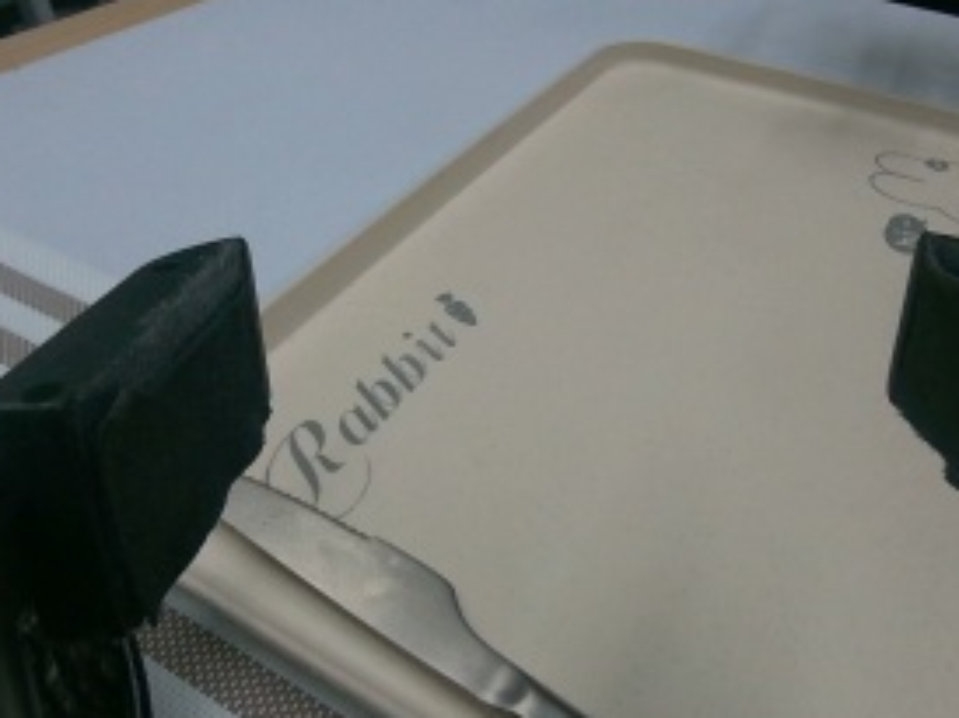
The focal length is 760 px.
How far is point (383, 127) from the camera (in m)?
0.382
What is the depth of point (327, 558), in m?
0.193
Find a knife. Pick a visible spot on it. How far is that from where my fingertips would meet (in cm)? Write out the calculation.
Where the fingertips would meet: pixel (562, 275), depth ≈ 10.8 cm
Knife: pixel (372, 579), depth ≈ 18.9 cm
Forward = object depth − fingertip depth = 18.9 − 10.8 = 8.1 cm
Right of the fingertips ≈ -4.4 cm
Down from the fingertips ≈ 7.2 cm
Straight-line distance = √(forward² + right² + down²) = √(8.1² + (-4.4)² + 7.2²) = 11.7 cm
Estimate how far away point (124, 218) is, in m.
0.308
